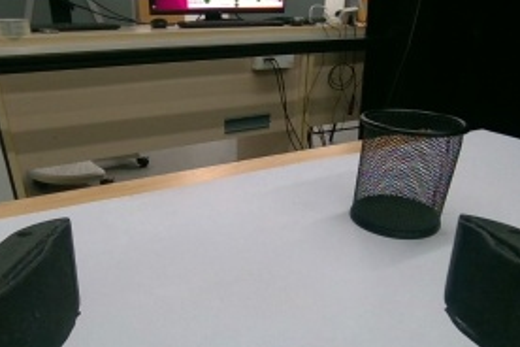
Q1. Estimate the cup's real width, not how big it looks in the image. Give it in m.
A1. ~0.076 m

